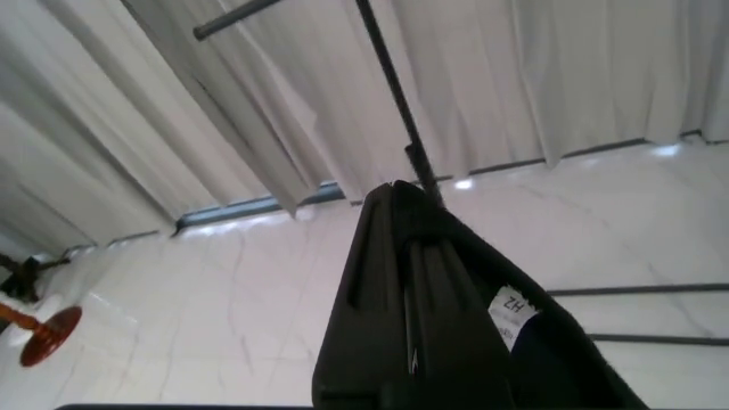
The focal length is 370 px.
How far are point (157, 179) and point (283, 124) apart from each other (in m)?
1.100

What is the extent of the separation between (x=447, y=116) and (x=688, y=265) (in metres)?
0.983

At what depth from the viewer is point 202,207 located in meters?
2.484

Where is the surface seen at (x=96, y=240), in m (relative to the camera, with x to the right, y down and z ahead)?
(-2.063, 0.260, 2.833)

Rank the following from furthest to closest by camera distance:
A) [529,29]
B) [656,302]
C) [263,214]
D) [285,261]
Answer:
[263,214] → [285,261] → [529,29] → [656,302]

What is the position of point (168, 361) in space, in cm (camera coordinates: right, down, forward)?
(-92.0, 73.0, 173.3)

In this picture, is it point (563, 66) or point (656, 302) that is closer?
point (656, 302)

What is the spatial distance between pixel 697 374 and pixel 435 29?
4.273ft

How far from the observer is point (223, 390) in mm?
1488

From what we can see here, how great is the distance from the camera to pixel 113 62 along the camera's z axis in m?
1.783

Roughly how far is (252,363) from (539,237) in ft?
4.108

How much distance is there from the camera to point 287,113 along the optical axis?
1731 mm

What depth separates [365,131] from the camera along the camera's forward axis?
175.7 centimetres

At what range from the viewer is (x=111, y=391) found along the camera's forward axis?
174.9 centimetres

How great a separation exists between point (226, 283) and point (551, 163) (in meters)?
1.688

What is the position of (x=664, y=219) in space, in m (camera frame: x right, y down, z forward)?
(1.020, 0.040, 1.239)

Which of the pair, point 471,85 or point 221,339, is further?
point 221,339

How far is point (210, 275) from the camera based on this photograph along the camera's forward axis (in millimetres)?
2061

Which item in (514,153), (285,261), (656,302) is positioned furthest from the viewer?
(285,261)

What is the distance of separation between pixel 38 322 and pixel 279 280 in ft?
5.489

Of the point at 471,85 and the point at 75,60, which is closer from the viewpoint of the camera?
the point at 471,85

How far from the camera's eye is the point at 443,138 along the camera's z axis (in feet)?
5.474

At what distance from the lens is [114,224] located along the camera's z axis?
2653 mm
